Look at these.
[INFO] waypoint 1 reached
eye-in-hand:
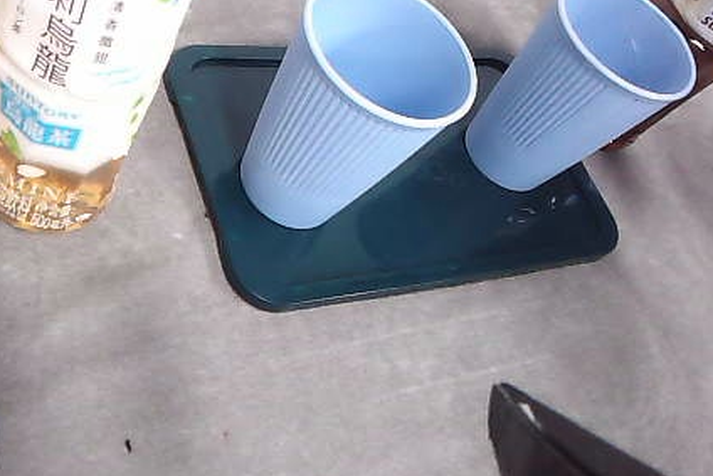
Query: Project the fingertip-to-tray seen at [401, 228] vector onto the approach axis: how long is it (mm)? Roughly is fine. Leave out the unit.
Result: 292
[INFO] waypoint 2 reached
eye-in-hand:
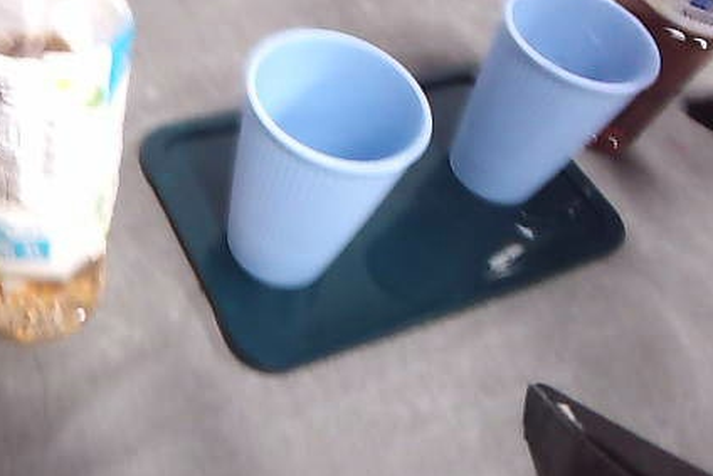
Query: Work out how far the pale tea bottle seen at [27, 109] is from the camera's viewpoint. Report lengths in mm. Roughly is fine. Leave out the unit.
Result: 234
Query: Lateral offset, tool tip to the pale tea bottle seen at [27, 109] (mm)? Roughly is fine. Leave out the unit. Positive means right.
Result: -67
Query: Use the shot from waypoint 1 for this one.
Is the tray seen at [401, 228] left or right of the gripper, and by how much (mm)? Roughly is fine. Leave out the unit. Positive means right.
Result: 86
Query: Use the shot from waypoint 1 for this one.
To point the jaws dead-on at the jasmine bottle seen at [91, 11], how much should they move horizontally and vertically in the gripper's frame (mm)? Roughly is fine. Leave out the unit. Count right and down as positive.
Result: -47, -52
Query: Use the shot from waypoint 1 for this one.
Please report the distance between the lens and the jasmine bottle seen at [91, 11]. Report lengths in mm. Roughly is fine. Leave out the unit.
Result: 231
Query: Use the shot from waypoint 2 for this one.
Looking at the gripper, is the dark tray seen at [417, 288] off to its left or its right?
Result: right
